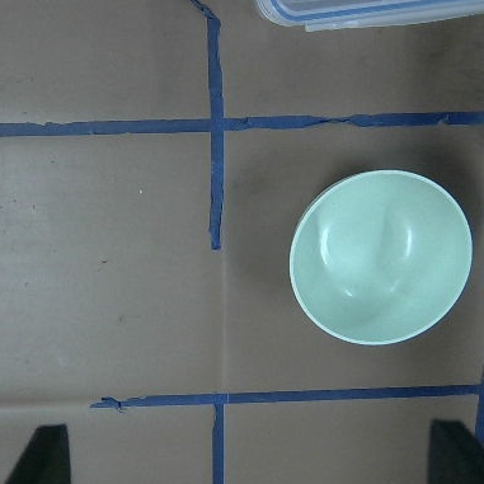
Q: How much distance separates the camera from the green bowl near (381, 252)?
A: 19.0 in
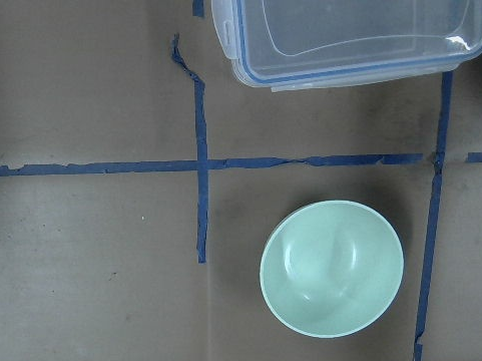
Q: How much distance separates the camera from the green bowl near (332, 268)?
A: 19.1 in
